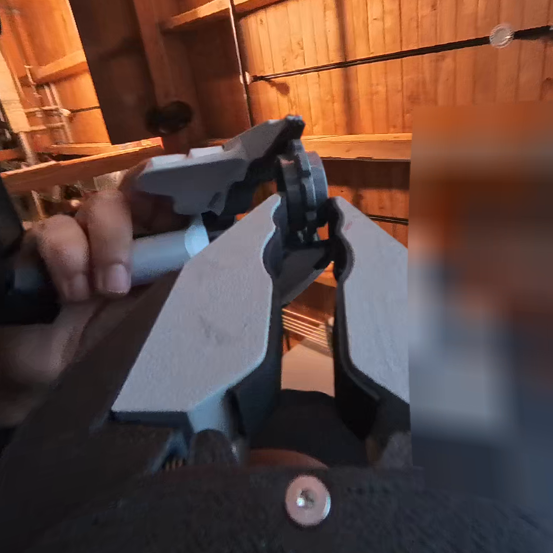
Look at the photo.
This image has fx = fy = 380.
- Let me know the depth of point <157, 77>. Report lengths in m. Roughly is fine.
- I'd estimate 3.9 metres.
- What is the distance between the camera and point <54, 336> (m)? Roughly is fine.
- Depth: 0.2 metres.
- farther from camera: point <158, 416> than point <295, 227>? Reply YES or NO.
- NO
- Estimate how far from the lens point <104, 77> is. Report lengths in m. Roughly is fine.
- Somewhere near 3.8 metres.
